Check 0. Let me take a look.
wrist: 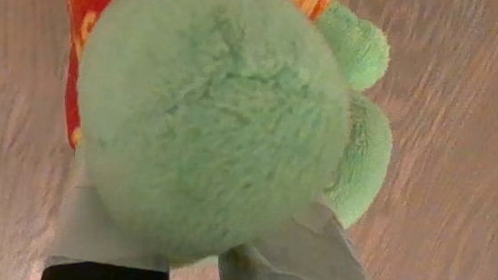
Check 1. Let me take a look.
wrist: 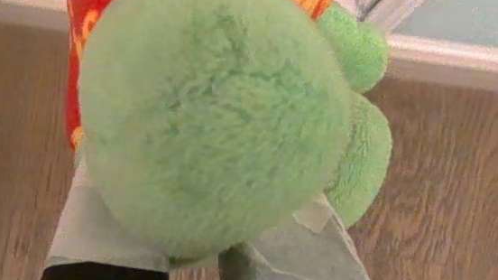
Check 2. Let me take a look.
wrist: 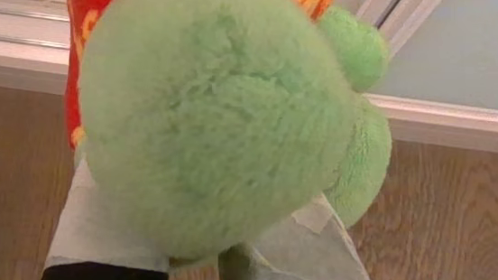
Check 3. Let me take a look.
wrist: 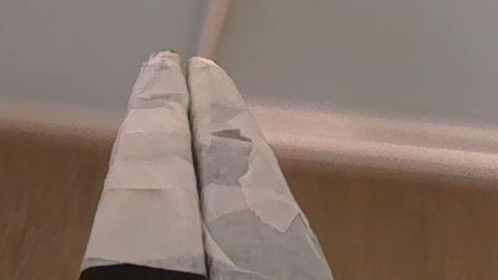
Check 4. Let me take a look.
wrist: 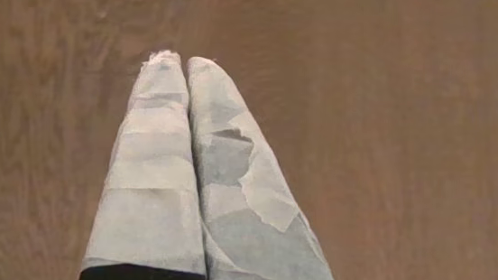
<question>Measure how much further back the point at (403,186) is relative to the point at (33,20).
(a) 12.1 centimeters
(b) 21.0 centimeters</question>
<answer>a</answer>
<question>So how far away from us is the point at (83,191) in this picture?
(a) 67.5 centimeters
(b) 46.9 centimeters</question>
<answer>a</answer>
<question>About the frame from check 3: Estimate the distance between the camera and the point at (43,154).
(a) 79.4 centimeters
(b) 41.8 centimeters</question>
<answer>a</answer>
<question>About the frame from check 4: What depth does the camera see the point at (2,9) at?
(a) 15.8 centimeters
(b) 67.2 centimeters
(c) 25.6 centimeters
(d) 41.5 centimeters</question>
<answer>b</answer>
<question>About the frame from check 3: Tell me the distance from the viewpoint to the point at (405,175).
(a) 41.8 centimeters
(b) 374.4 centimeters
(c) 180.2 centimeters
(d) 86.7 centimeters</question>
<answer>d</answer>
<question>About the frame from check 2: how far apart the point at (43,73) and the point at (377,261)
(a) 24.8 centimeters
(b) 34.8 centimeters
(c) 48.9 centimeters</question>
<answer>c</answer>
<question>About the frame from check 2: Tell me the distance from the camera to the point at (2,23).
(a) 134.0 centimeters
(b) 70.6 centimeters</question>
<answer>b</answer>
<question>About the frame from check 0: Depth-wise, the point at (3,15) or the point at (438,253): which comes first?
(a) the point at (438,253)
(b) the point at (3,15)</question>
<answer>b</answer>
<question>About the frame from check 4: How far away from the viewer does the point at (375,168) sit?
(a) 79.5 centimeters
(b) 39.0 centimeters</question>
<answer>a</answer>
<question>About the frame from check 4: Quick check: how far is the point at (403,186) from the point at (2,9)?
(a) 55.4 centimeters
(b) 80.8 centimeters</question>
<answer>a</answer>
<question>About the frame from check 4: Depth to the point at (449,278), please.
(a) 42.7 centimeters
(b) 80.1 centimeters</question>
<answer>b</answer>
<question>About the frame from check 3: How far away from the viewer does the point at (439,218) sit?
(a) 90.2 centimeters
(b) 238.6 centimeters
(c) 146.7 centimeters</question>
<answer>a</answer>
